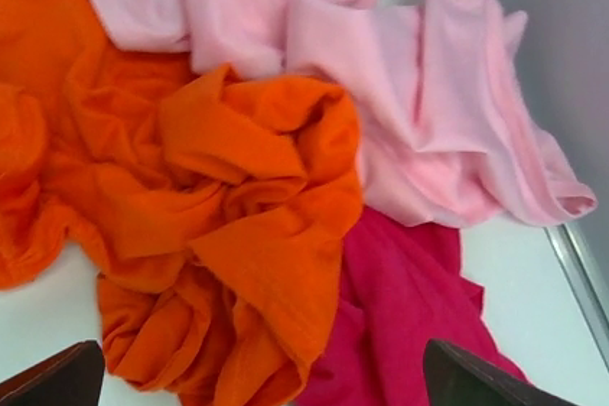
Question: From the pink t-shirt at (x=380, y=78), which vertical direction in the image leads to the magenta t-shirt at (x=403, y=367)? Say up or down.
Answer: down

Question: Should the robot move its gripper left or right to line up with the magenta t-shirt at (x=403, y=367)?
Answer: right

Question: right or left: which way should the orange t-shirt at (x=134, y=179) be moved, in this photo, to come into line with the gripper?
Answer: right

